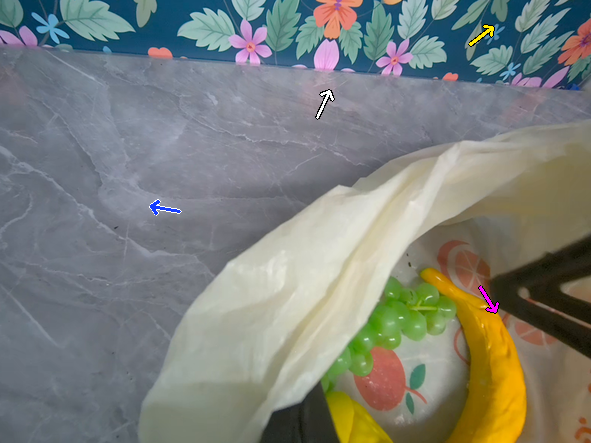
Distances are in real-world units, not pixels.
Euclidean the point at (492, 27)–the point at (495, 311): 462 mm.
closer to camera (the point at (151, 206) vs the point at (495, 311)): The point at (495, 311).
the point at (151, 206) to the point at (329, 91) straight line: 280 mm.
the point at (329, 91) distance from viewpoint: 372 mm.
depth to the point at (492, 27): 420 mm.
